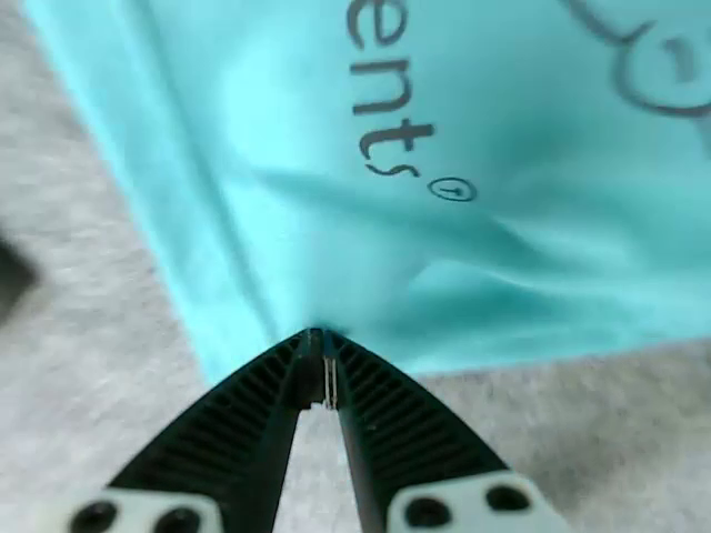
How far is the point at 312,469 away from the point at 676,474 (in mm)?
164

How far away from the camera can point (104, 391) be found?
0.186m

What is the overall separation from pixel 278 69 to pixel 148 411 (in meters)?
0.141

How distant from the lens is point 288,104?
116mm

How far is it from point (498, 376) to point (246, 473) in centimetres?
12.0

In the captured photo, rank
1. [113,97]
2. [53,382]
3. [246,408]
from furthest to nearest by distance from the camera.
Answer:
[53,382]
[113,97]
[246,408]

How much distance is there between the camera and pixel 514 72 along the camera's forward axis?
110 mm

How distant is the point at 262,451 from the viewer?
0.293 ft

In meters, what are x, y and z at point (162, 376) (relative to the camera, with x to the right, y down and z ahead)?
(-0.066, 0.043, 0.185)

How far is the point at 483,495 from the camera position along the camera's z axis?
7.6 cm

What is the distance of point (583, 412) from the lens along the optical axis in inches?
7.71

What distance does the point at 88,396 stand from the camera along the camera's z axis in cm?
18.7

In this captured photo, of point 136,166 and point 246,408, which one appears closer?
point 246,408

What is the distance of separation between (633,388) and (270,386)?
0.151 meters

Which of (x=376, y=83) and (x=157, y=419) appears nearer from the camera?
(x=376, y=83)

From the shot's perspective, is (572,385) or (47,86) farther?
(572,385)

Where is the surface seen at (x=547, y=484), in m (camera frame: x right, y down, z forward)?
(0.089, 0.098, 0.221)

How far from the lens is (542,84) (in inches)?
4.39

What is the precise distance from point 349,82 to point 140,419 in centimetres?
15.1

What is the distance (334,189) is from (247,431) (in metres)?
0.062

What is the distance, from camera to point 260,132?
4.76 inches

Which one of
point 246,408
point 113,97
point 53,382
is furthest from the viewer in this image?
point 53,382

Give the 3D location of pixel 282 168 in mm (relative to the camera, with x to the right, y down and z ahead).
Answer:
(-15, -23, 126)
